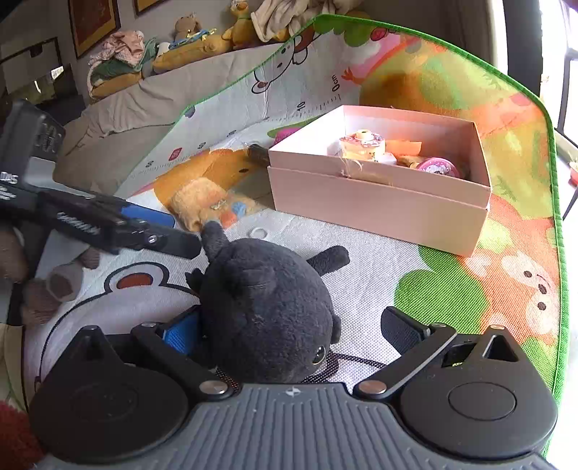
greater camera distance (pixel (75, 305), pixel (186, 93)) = pixel (186, 93)
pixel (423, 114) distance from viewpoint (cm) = 29
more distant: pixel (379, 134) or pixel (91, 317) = pixel (379, 134)
